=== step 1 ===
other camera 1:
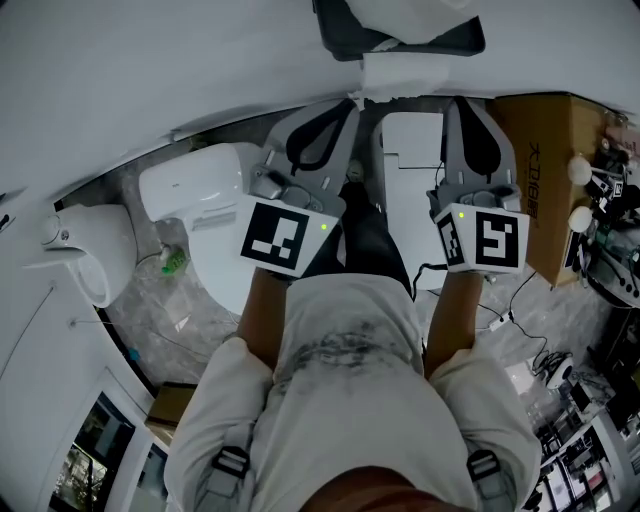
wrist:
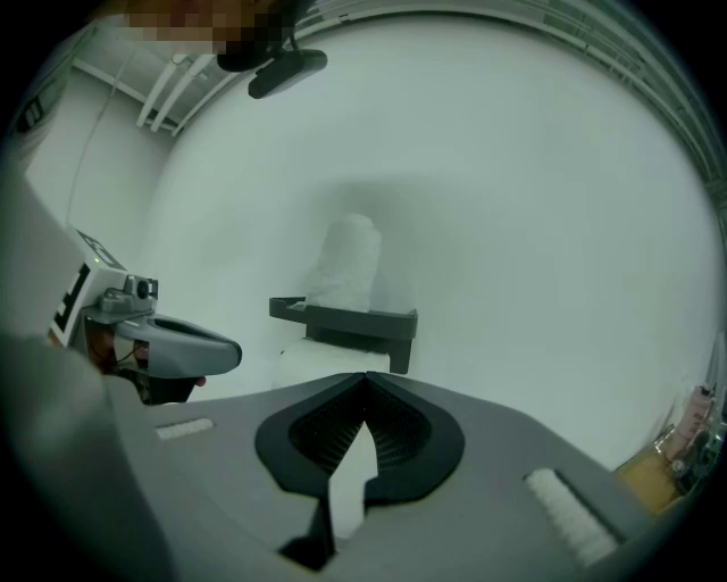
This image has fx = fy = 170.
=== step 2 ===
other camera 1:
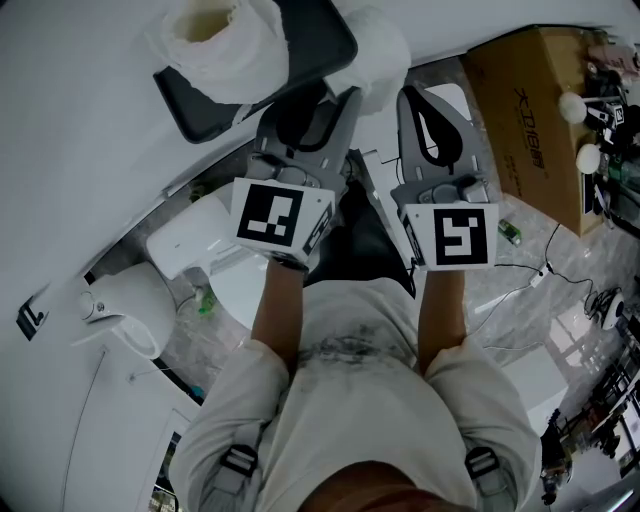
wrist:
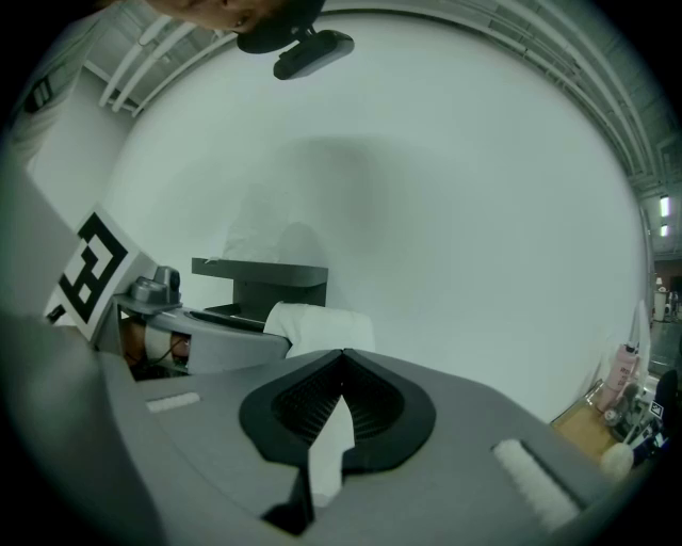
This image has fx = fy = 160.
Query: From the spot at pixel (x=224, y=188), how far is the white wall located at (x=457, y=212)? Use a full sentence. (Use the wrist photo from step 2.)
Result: The distance from the spot at pixel (x=224, y=188) to the white wall located at (x=457, y=212) is 41.1 centimeters.
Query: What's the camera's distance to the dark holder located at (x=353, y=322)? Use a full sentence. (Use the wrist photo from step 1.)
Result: The dark holder located at (x=353, y=322) is at a depth of 15.5 centimeters.
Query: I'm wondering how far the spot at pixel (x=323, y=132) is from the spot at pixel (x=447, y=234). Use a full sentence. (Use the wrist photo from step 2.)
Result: As the crow flies, the spot at pixel (x=447, y=234) to the spot at pixel (x=323, y=132) is 26.4 centimeters.
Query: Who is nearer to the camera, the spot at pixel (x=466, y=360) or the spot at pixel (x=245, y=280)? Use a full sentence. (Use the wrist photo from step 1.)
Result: Between the spot at pixel (x=466, y=360) and the spot at pixel (x=245, y=280), the one that comes first in depth is the spot at pixel (x=466, y=360).
